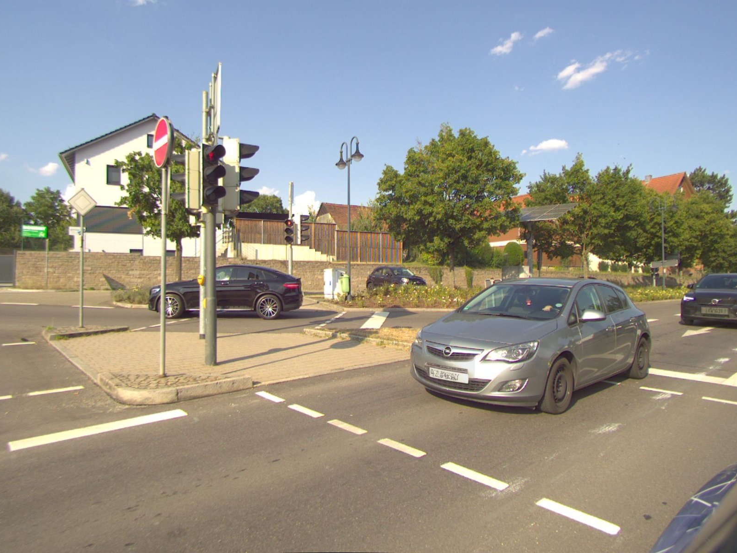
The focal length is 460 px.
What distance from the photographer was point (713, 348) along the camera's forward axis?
9778 mm

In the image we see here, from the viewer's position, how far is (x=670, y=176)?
61362mm

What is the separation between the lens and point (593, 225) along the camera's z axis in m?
27.7

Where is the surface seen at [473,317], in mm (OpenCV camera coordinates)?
(1272, 484, 5670)

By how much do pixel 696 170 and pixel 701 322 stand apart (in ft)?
213

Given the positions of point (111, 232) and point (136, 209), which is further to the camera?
point (111, 232)

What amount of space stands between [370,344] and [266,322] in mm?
4202

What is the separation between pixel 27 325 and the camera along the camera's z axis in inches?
415

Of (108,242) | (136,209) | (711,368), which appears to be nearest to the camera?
(711,368)

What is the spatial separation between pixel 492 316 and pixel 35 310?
1492 centimetres

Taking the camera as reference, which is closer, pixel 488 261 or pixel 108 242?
pixel 108 242

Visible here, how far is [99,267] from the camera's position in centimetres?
2666

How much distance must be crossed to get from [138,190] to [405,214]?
441 inches

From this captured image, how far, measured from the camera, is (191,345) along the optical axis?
835 centimetres

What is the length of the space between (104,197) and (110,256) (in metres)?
6.42

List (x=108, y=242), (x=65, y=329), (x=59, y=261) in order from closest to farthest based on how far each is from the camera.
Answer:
1. (x=65, y=329)
2. (x=59, y=261)
3. (x=108, y=242)

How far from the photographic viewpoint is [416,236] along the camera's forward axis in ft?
76.1

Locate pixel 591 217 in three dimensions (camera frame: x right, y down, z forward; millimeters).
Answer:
(13726, -3532, 29207)

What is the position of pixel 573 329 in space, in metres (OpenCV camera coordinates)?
(2.33, 0.58, 5.41)

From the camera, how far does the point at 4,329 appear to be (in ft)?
32.3

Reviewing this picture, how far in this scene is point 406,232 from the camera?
2297cm

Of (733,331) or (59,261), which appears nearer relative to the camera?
(733,331)

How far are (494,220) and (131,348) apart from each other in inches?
648
